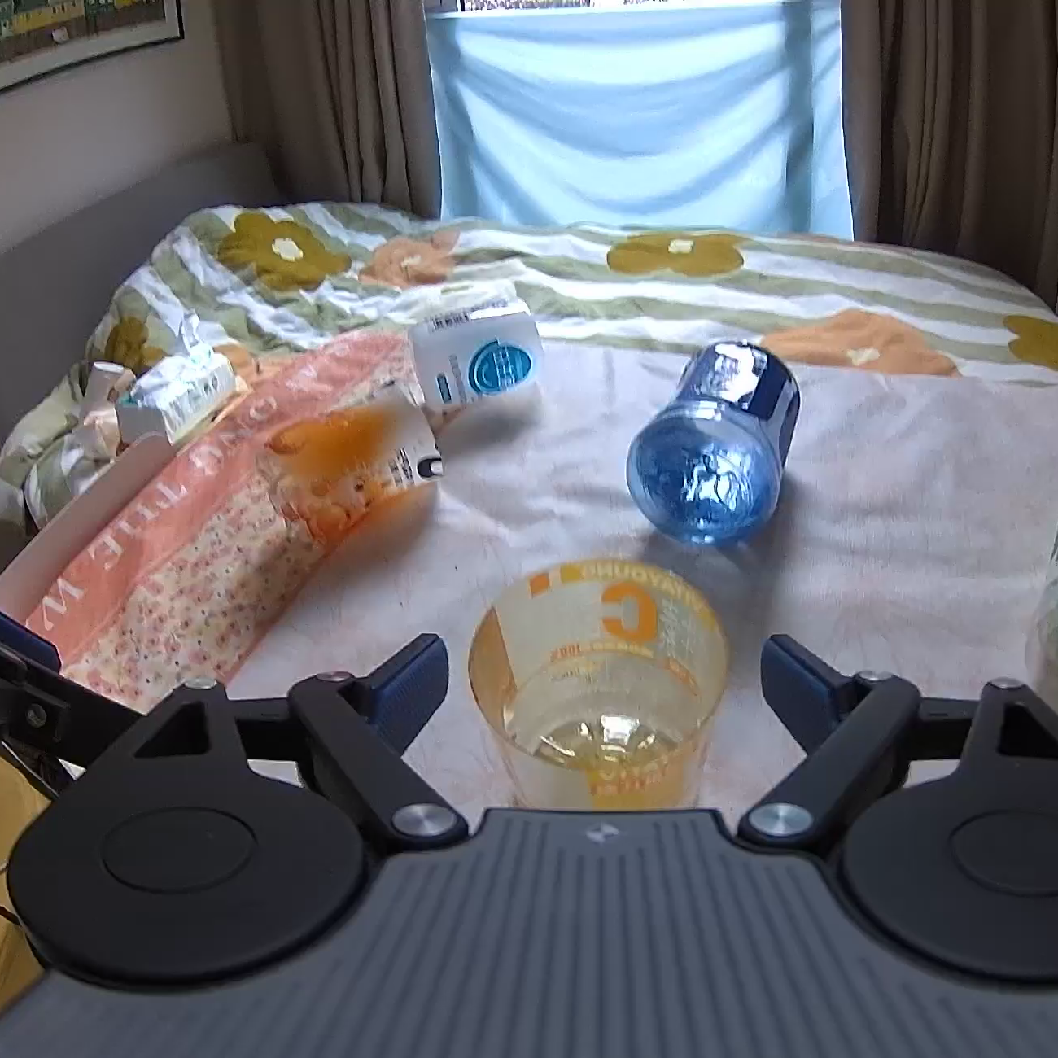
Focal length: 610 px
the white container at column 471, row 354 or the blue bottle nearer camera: The blue bottle
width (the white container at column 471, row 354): 7.5cm
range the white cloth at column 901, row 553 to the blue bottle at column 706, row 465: 10.1cm
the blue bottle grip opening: 5.6cm
